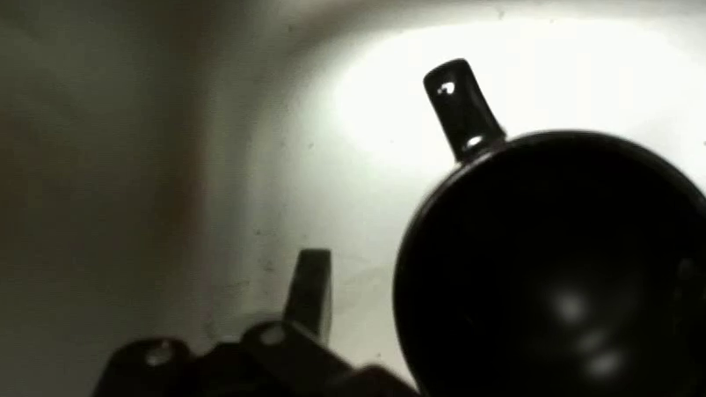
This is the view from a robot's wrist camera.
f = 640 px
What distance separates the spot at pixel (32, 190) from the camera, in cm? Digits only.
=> 23
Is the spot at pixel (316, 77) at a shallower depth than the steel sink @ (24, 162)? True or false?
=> False
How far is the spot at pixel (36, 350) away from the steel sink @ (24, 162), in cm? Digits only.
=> 7
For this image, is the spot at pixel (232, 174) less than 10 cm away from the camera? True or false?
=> False
